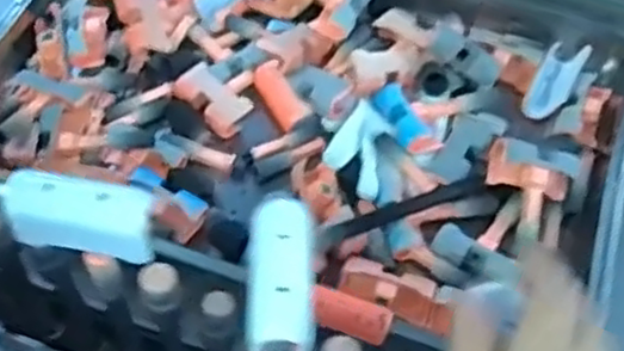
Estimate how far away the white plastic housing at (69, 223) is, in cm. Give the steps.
Edges: (0, 202), (150, 228)
True span ≈ 8.2 cm
Apparent span = sqrt((150 - 0)^2 + (228 - 202)^2) = 152 px
Focal length ≈ 820 px
Depth = focal length * true span / apparent span = 820 * 8.2 / 152 = 44.2 cm
